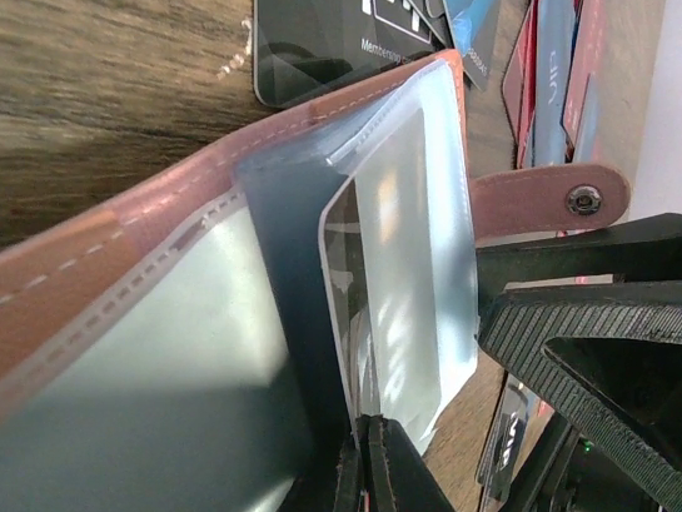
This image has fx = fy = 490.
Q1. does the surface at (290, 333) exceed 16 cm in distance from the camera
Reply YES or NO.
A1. NO

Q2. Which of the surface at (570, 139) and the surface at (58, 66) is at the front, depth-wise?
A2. surface at (58, 66)

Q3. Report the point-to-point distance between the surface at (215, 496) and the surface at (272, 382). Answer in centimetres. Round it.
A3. 2

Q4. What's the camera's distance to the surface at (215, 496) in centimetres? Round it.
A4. 7

